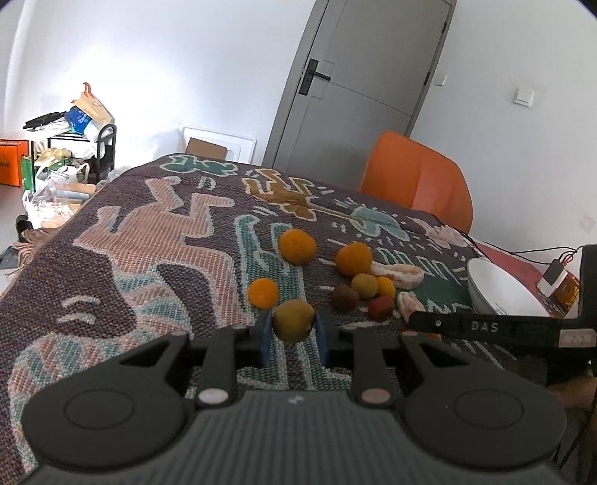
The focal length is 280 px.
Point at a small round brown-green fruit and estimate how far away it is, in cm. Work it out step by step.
Location: (293, 317)
Edges: (293, 299), (293, 343)
Apparent size = 343 - 299 = 44 px
Physical size ≈ 2.3 cm
Distance from the camera = focal length × physical size / apparent size = 280 × 2.3 / 44 = 14.6 cm
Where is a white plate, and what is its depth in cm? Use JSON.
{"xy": [496, 290], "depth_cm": 36.5}
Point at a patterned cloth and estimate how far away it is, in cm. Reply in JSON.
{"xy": [166, 250], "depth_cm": 23.4}
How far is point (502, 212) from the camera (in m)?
0.929
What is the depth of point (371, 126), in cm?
161.8
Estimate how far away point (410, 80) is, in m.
1.450
